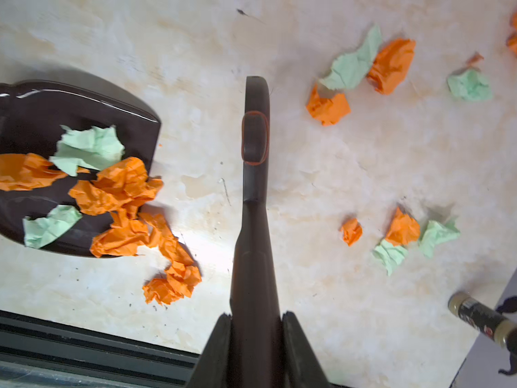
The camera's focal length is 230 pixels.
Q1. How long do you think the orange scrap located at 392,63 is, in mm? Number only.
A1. 68

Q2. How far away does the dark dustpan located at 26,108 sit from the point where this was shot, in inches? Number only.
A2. 9.3

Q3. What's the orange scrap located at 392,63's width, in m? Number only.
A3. 0.040

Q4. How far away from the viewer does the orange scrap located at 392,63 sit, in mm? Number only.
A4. 277

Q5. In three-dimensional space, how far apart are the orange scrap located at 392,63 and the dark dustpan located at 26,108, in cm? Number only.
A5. 40.9

